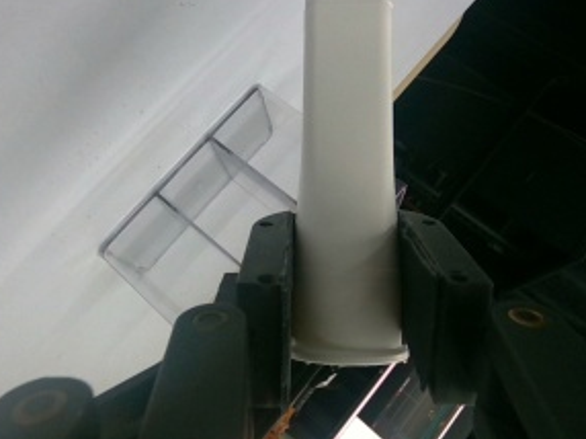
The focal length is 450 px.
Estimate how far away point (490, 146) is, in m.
2.123
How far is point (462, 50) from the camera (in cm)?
218.8
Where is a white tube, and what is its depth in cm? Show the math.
Pixel: (345, 292)
Edges: (302, 171), (392, 171)
Apparent size = 392 − 302 = 90 px
Actual size ≈ 1.7 cm
Distance from the camera = focal length × actual size / apparent size = 450 × 1.7 / 90 = 8.5 cm
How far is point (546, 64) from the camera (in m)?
2.036
